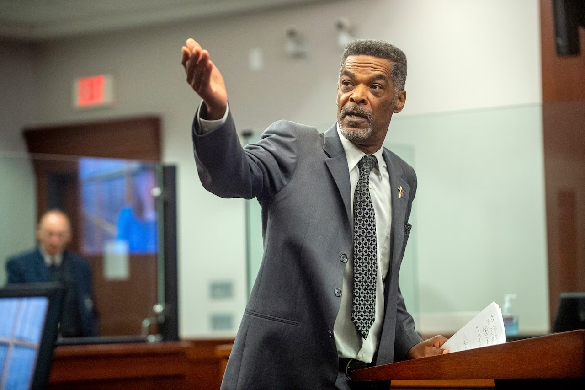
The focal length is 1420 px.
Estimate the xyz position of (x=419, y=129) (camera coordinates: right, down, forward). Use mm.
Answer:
(684, -351, 7660)

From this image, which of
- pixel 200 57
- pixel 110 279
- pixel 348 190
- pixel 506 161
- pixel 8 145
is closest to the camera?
pixel 200 57

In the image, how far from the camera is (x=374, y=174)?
135 inches

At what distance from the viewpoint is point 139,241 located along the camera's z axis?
970 centimetres

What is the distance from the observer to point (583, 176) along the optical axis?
23.4 feet

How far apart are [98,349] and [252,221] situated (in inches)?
83.8

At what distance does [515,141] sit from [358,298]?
4.47m

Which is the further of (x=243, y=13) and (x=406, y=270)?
(x=243, y=13)

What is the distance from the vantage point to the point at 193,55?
2.41m

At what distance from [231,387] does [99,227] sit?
6.58 meters

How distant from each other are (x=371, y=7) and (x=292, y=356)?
276 inches

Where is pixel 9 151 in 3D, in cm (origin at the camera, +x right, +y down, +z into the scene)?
(-234, -36, 1179)

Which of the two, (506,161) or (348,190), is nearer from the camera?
(348,190)

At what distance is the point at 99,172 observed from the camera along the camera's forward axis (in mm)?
9430

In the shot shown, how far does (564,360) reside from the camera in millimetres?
2465

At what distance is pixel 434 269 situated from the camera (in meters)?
7.70

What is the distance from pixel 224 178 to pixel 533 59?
6497 millimetres

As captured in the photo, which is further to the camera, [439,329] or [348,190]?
[439,329]

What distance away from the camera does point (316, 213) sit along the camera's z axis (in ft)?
10.1

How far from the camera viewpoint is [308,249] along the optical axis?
3008 millimetres

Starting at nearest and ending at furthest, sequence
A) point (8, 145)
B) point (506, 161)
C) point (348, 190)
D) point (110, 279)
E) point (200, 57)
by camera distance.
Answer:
point (200, 57) → point (348, 190) → point (506, 161) → point (110, 279) → point (8, 145)

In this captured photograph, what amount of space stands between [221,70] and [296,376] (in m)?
7.90

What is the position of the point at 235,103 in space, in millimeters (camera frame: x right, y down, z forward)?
(-428, -685, 10625)
